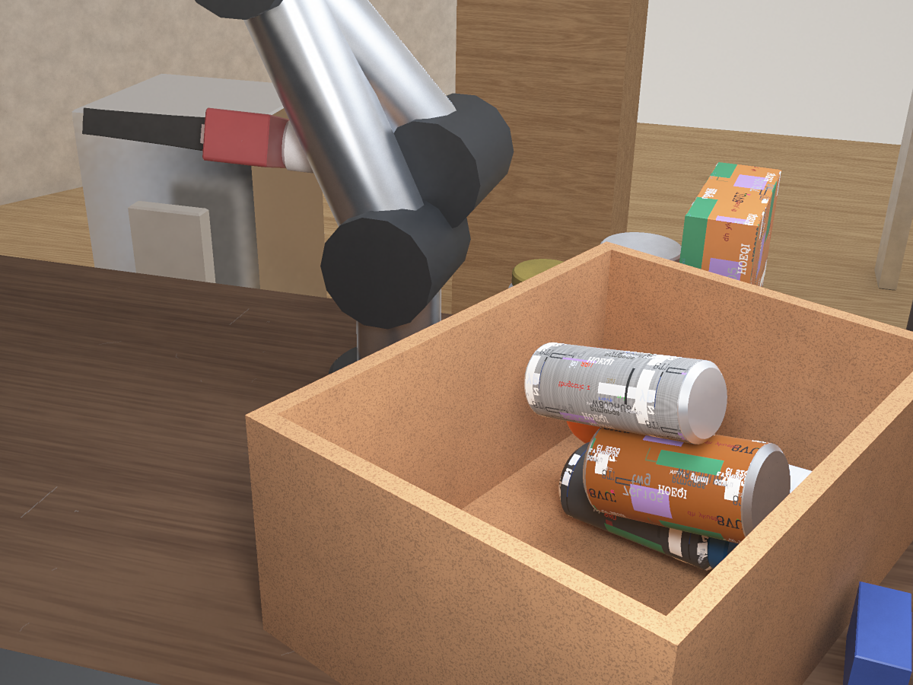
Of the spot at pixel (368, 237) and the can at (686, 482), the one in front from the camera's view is the can at (686, 482).
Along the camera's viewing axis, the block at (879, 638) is 650 millimeters out.
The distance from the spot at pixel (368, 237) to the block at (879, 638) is 485 millimeters.
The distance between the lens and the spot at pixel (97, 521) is 823 millimeters.
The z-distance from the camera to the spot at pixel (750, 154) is 4766 millimeters.
